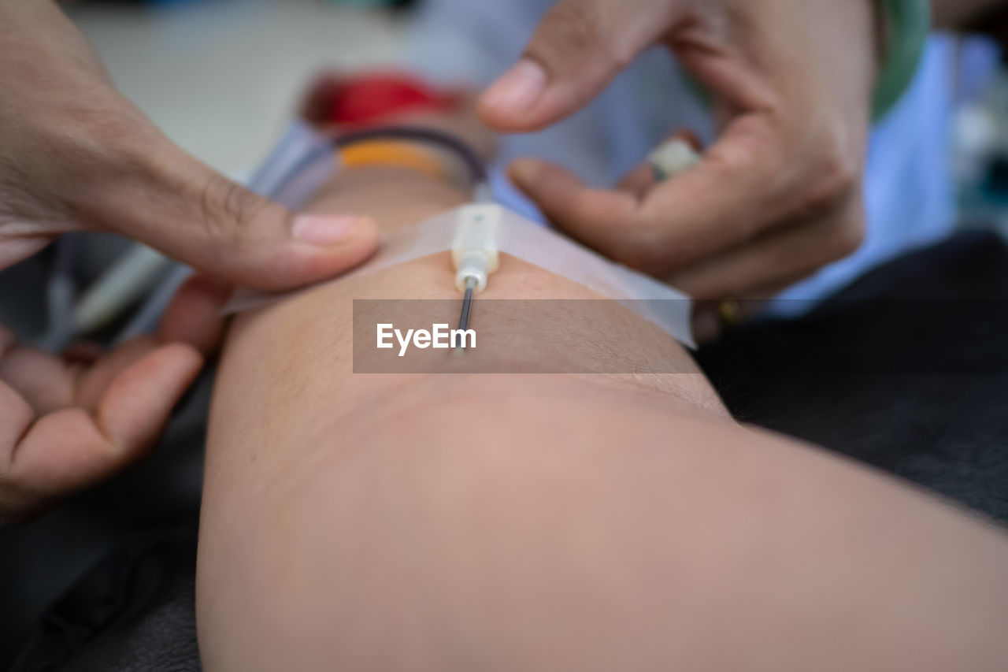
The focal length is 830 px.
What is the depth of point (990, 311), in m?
0.228
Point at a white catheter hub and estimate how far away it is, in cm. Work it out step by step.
Location: (477, 245)
Edges: (464, 291), (483, 204)
Apparent span = sqrt((483 - 464)^2 + (291 - 204)^2) = 89 px
Actual span: about 1.9 cm
Distance from the camera = focal length * actual span / apparent span = 830 * 1.9 / 89 = 17.7 cm
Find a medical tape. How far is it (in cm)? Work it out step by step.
Location: (535, 254)
Edges: (241, 291), (688, 298)
Apparent span = sqrt((688 - 241)^2 + (298 - 291)^2) = 447 px
Actual span: about 10.2 cm
Distance from the camera = focal length * actual span / apparent span = 830 * 10.2 / 447 = 18.9 cm
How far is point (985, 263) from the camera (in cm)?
24.4
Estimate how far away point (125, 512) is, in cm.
22.8
